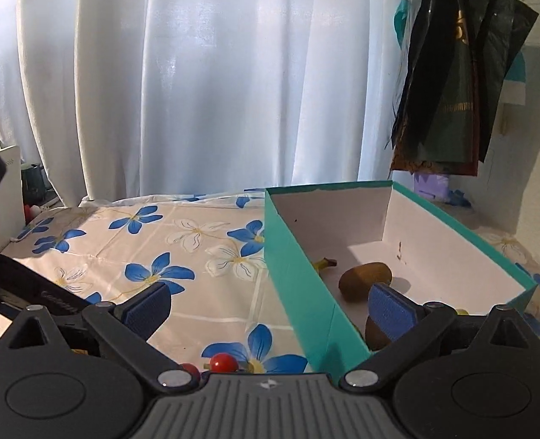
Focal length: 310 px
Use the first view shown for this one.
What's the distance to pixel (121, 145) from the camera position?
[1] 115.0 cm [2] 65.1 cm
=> 2
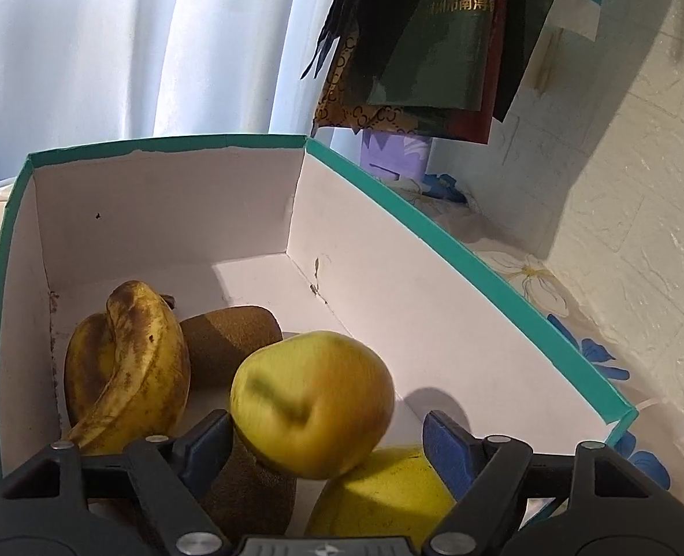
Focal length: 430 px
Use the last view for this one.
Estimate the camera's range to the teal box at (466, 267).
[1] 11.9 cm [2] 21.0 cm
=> 2
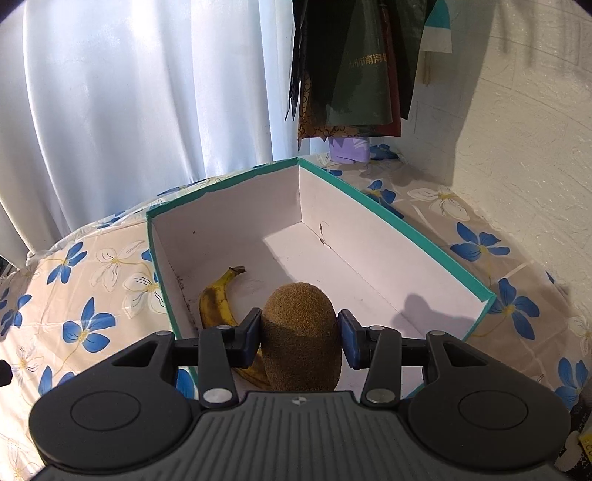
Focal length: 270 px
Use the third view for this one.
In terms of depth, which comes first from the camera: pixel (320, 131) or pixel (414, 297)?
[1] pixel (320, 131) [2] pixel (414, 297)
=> 2
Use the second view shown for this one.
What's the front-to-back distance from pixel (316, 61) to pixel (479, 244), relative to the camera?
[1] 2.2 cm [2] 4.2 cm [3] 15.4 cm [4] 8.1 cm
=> 3
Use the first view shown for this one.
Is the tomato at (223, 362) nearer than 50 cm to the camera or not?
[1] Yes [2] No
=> 1
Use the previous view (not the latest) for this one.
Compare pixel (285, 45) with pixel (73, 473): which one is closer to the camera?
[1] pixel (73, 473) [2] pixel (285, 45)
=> 1
